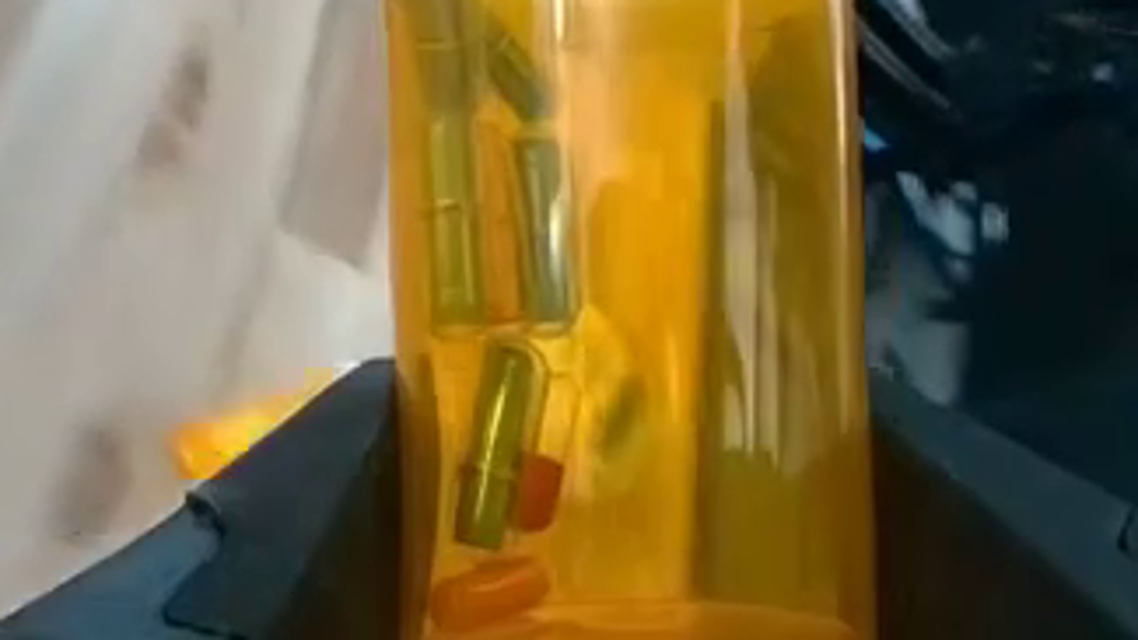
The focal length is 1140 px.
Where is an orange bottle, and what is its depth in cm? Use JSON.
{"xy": [614, 267], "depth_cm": 8.7}
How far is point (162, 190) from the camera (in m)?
0.348
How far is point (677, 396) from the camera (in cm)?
8.6
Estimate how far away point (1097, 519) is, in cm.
7.3
